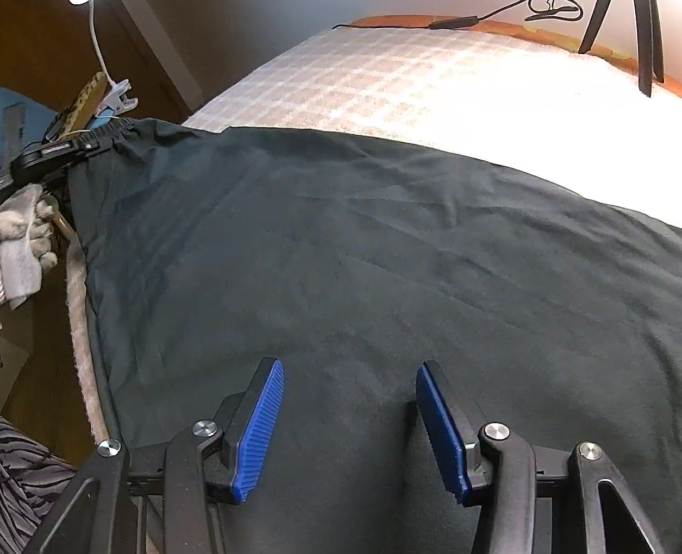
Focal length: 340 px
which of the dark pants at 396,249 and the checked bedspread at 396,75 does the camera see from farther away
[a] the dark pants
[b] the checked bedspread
b
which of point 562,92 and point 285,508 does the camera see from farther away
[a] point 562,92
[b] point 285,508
a
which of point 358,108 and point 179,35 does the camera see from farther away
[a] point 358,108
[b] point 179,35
b
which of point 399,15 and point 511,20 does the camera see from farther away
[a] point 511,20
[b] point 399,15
b
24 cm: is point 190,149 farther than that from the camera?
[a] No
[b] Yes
b
